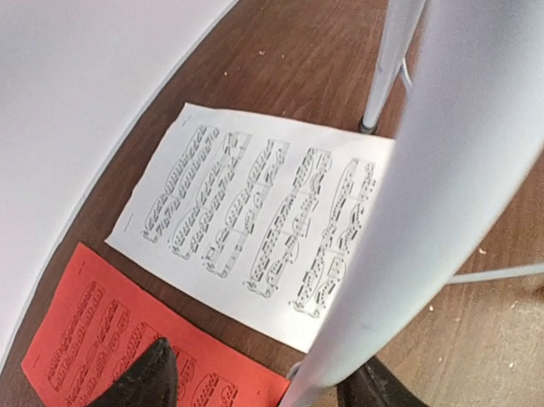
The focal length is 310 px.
the white music sheet at [248, 208] approach depth from the jaw tips (centimetres):
21.1
end effector to the red music sheet at [102, 320] axial (centimetres):
15.3
lateral move to align with the red music sheet at [102, 320] (centimetres):
left: 17.0
